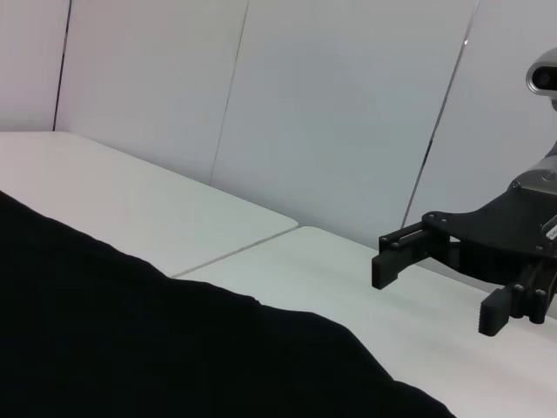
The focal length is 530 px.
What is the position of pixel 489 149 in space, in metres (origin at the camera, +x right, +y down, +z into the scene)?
(0.336, -0.097, 0.829)

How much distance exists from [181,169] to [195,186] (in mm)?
92

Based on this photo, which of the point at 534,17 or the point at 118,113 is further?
the point at 118,113

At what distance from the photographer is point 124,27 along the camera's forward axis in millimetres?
1039

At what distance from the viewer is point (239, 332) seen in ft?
1.674

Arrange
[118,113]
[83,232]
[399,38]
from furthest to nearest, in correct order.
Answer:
[118,113], [399,38], [83,232]

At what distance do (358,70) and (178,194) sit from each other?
36.6 centimetres

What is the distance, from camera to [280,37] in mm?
925

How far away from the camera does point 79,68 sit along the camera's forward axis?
3.590 feet

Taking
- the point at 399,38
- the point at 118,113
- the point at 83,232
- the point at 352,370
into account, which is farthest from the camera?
the point at 118,113

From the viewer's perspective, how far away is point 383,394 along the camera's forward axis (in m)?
0.465

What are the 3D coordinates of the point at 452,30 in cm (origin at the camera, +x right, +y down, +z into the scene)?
(27.6, -27.7, 81.8)

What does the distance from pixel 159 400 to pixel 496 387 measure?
0.348 m

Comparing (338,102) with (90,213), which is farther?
(338,102)

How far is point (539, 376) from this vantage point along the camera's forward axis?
1.944 ft

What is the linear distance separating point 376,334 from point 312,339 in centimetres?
9.8

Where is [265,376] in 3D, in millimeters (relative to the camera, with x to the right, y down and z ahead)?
(-6, 140, 453)

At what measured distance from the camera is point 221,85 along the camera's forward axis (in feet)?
3.231

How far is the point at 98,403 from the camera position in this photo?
37.9 cm

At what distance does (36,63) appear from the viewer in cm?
104.5

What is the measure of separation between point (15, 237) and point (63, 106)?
0.608m

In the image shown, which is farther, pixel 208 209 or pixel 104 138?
pixel 104 138

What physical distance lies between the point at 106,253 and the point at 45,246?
0.065 metres
